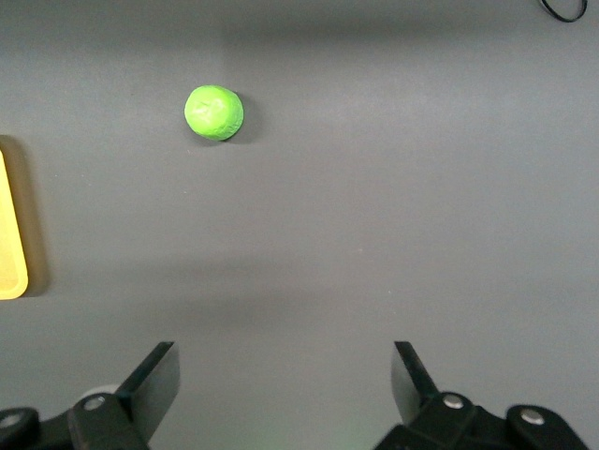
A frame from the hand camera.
Comparing pixel x=72, y=39 and pixel x=461, y=335, the more distant object is pixel x=461, y=335.
The distance between the lens and pixel x=7, y=309 is 0.613 m.
In camera coordinates, pixel x=244, y=292 has a depth of 0.598 m.
From the lens, pixel x=78, y=115 is about 0.547 m away.
As far as I can tell, pixel x=38, y=247 is 0.590 m from the camera.
Pixel x=173, y=288 has a depth from the camera of 0.599 m.
Measured in 3D, the distance from pixel x=461, y=335 to pixel x=72, y=39 is 0.761 m.
